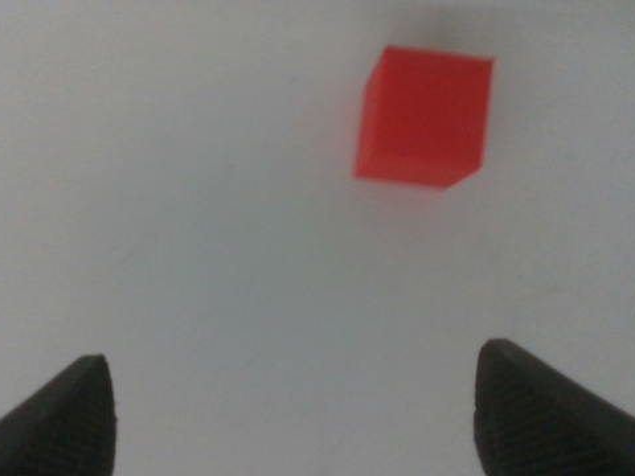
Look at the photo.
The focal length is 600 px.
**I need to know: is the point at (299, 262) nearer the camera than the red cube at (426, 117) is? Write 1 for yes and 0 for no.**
0

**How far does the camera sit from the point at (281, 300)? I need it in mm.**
~303 millimeters

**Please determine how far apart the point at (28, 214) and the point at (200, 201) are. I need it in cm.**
~8.6 centimeters

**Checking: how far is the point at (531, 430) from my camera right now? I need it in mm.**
~98 millimeters

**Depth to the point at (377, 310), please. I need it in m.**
~0.306 meters

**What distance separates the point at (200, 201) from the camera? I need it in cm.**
~30.4 centimeters

